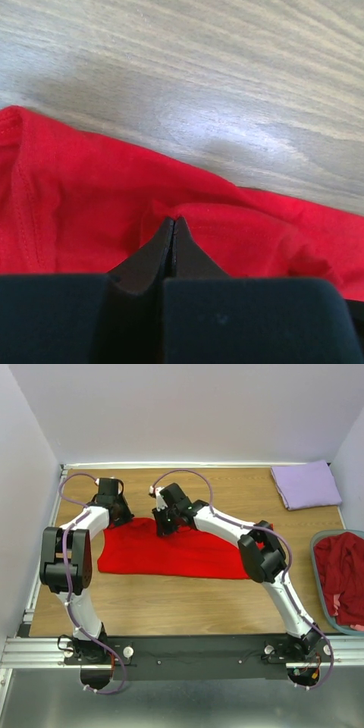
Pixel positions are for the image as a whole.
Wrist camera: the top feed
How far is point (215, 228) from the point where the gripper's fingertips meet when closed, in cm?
5.3

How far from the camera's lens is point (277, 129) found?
202 millimetres

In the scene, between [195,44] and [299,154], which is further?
[299,154]

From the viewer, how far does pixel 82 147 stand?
0.159 meters

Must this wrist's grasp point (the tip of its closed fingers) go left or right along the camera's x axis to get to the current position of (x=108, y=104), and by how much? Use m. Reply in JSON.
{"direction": "left", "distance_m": 0.037}

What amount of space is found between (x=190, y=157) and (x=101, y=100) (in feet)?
0.202

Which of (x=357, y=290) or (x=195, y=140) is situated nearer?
(x=195, y=140)

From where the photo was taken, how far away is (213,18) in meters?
0.170

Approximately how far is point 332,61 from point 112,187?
171 mm

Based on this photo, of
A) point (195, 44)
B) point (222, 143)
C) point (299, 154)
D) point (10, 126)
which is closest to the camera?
point (10, 126)

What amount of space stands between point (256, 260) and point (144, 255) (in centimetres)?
14.3

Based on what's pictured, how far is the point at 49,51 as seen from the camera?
0.148 m

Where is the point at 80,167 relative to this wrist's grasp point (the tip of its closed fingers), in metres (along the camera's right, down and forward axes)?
(-0.051, -0.028, 0.012)

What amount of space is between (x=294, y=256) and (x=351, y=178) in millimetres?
78

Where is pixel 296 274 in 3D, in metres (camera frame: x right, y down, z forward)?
(0.092, 0.075, 0.237)

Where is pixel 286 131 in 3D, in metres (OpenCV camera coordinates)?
(0.072, -0.035, 0.205)

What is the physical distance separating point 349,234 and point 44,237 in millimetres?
236

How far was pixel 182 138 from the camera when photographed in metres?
0.182

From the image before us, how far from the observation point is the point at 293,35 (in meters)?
0.189

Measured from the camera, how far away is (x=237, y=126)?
192 millimetres

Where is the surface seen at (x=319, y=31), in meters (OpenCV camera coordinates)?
(0.091, -0.099, 0.195)

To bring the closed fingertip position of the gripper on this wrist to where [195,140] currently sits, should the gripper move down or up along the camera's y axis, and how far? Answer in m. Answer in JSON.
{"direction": "up", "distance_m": 0.046}

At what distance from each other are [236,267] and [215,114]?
0.349 feet

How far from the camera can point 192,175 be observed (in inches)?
7.31

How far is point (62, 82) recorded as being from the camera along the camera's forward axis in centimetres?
15.3

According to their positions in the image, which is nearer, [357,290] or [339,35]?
[339,35]

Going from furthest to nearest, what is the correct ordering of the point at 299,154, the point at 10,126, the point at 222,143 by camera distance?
the point at 299,154, the point at 222,143, the point at 10,126
